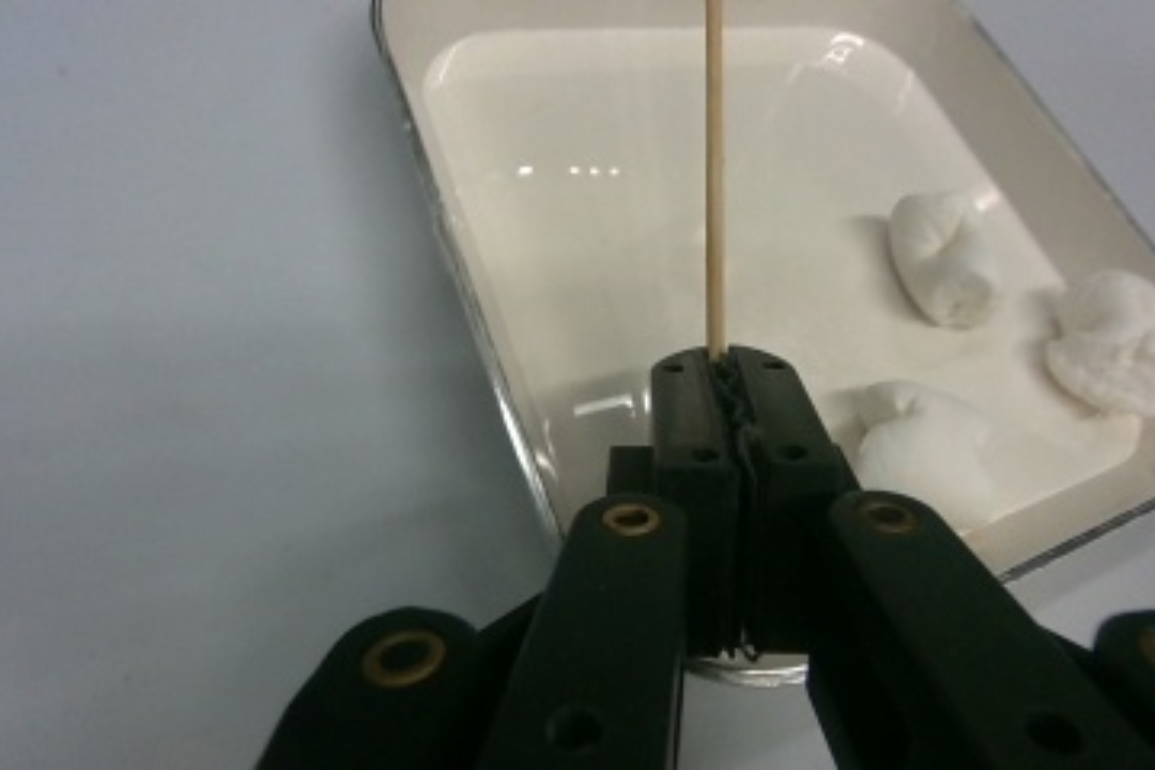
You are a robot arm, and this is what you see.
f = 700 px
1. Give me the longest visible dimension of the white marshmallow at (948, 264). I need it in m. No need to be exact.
~0.03 m
